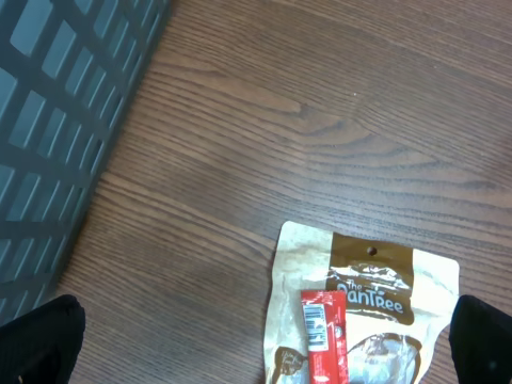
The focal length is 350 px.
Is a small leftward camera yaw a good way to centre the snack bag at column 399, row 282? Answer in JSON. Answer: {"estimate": "no"}
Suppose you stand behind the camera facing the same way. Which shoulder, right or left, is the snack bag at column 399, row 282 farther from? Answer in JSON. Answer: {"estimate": "left"}
